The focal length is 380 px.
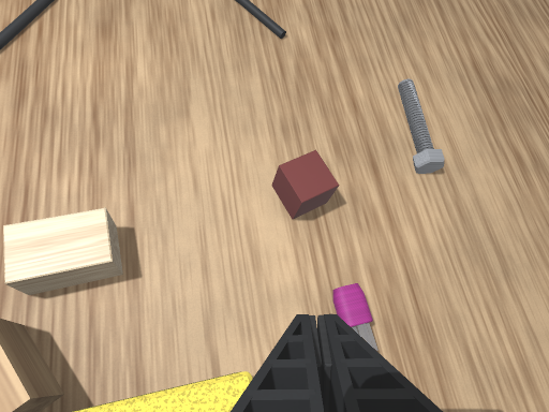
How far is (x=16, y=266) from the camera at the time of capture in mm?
174

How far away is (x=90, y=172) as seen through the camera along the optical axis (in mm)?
228

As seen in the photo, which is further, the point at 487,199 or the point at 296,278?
the point at 487,199

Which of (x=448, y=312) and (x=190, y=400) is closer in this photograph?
(x=190, y=400)

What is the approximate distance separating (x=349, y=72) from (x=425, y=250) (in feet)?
0.49

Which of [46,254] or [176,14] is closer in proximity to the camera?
[46,254]

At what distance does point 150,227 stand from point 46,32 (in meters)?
0.16

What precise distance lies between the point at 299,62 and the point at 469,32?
0.17 meters

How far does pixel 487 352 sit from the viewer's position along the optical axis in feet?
0.74

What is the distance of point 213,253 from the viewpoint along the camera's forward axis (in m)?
0.22

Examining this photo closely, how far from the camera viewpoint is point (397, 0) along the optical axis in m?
0.34

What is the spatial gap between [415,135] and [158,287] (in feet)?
0.65

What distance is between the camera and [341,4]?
1.077ft

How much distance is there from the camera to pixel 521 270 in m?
0.25

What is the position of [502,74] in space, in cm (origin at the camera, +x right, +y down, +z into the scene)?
(19.6, -11.3, 32.7)

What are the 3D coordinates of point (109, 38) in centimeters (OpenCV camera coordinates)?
(-11.7, -12.0, 27.1)

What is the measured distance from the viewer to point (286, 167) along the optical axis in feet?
0.73
